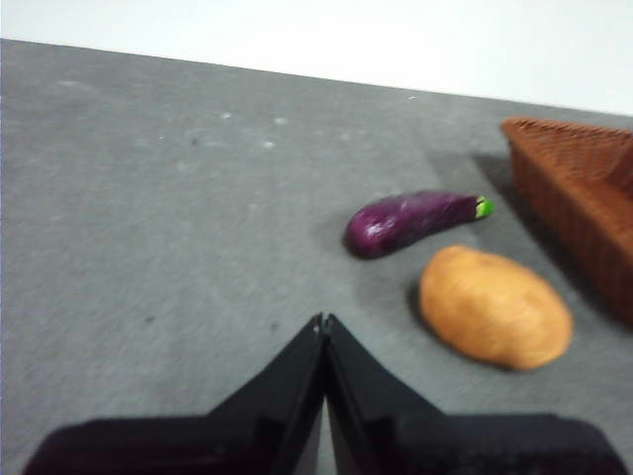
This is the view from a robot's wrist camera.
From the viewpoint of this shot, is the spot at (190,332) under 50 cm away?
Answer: Yes.
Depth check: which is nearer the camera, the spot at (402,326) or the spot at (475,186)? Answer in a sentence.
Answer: For the spot at (402,326) versus the spot at (475,186), closer to the camera is the spot at (402,326).
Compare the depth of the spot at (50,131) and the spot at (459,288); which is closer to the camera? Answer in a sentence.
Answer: Of the spot at (50,131) and the spot at (459,288), nearest the camera position is the spot at (459,288).
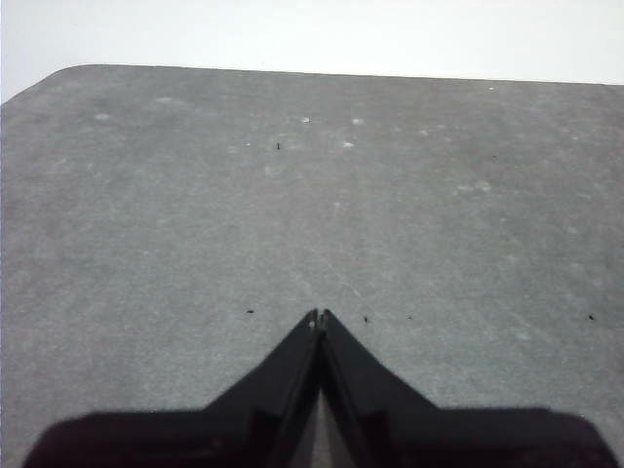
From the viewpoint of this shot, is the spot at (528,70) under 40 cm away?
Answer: No.
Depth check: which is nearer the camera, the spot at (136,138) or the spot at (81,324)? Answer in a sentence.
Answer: For the spot at (136,138) versus the spot at (81,324), closer to the camera is the spot at (81,324).
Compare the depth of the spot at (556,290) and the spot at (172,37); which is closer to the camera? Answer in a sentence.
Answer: Of the spot at (556,290) and the spot at (172,37), nearest the camera position is the spot at (556,290).
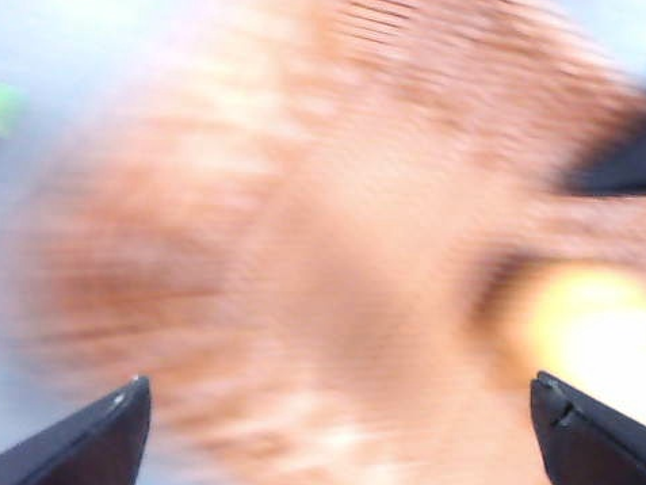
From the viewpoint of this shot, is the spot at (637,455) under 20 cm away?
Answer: Yes.
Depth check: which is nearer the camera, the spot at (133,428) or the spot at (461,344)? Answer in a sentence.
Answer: For the spot at (133,428) versus the spot at (461,344), closer to the camera is the spot at (133,428).
